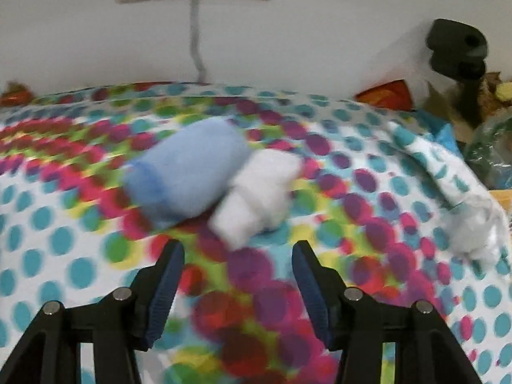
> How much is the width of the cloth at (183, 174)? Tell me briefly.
My estimate is 5.7 cm.
